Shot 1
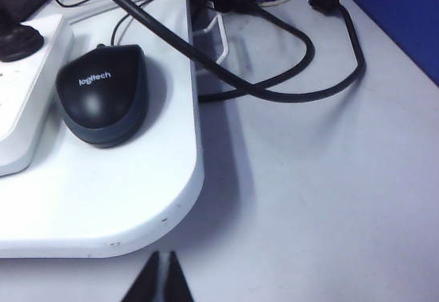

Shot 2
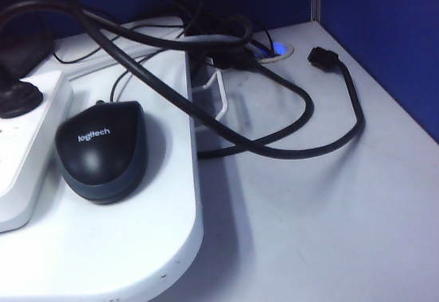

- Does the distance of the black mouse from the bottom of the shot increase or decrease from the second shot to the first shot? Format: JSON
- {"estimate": "increase"}
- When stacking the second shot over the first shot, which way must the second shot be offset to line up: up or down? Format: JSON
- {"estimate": "up"}
